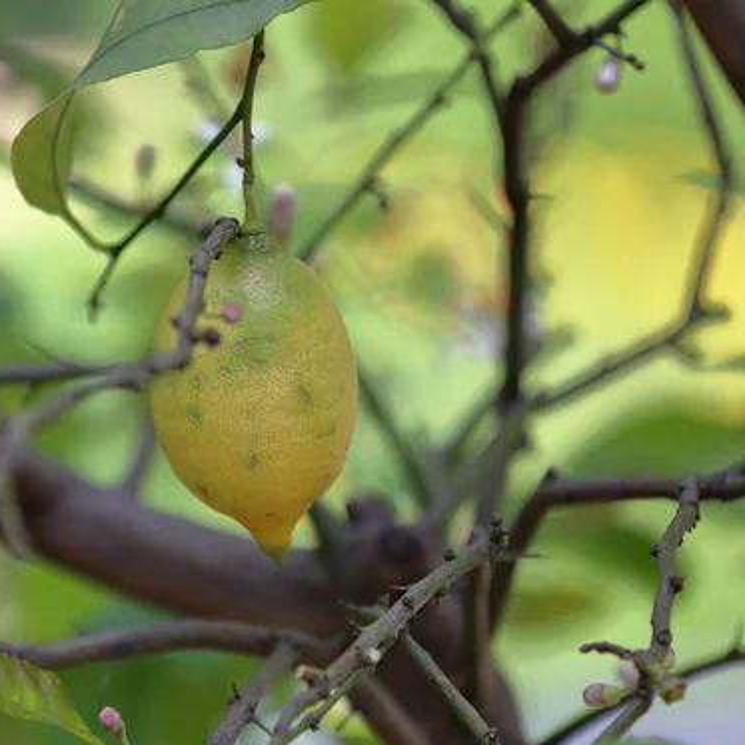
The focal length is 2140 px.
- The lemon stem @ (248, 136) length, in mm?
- Looks like 58 mm.
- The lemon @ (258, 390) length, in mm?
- Looks like 84 mm.
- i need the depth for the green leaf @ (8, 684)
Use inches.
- I'd estimate 23.2 in.
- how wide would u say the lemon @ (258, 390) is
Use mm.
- Around 56 mm, I'd say.
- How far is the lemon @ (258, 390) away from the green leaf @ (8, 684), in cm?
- Somewhere around 10.7 cm.
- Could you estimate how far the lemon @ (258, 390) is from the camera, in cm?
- 57.6 cm, roughly.
